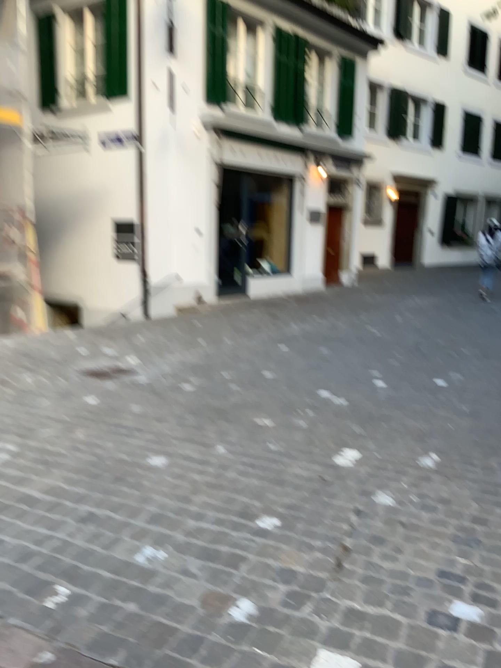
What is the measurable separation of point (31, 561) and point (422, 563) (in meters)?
1.43

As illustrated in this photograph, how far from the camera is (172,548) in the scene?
212cm

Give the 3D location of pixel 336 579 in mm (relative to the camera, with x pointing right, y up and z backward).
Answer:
(302, -875, -1929)

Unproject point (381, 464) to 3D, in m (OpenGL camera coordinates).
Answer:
(0.69, -0.73, -2.93)

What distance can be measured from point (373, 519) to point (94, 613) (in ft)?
3.86

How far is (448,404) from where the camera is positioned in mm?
4086

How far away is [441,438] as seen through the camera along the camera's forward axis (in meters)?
3.36

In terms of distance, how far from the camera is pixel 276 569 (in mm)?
1986

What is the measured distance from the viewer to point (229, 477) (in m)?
2.75

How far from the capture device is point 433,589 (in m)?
1.88

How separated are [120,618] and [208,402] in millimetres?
2381

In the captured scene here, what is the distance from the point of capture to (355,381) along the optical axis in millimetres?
4723

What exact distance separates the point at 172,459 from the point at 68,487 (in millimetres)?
567

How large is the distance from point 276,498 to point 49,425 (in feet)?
5.54

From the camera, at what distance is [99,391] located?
171 inches

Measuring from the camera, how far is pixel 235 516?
2.36 meters

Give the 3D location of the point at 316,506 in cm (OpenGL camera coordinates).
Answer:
(29, -79, -246)
